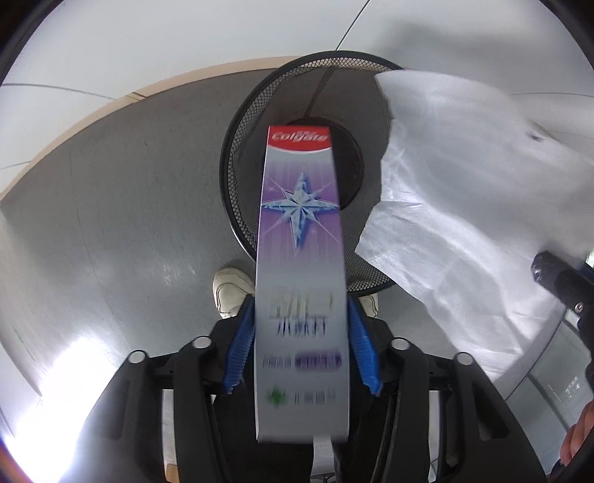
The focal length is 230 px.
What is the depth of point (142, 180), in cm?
38.9
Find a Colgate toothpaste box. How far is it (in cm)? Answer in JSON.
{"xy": [302, 341], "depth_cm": 10.2}
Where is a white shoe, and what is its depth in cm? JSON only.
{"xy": [232, 284], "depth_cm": 46.7}
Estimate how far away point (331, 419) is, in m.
0.083
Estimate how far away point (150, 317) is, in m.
0.514
